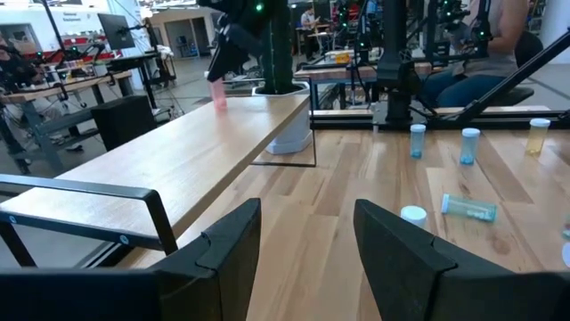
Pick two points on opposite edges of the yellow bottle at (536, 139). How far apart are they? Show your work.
Physical size ≈ 6.4 cm
Opposite edges: (534, 154), (540, 119)
Apparent size = √((540 − 534)² + (154 − 119)²) = 36 px
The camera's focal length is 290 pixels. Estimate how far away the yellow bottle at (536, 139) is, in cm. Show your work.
Distance = focal length × physical size / apparent size = 290 × 6.4 / 36 = 51.6 cm
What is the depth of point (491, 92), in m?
0.623
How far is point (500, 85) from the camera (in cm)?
61.1
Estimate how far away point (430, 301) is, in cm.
6.2
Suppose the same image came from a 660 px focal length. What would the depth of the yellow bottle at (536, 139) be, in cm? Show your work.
Distance = focal length × physical size / apparent size = 660 × 6.4 / 36 = 117.3 cm
